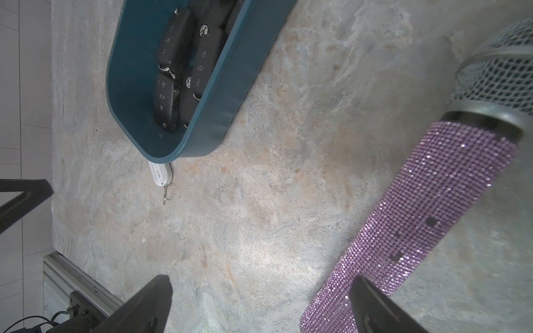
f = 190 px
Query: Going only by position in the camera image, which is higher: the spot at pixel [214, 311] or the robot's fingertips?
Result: the robot's fingertips
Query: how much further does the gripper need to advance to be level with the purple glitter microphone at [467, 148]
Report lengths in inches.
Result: ~1.5 inches
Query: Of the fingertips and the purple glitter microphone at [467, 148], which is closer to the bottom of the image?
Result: the fingertips
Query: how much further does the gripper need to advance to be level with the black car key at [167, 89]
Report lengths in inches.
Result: ~8.0 inches
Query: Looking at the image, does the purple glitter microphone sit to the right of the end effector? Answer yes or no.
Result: yes
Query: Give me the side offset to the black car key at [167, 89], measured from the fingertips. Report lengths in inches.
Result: left by 4.9 inches
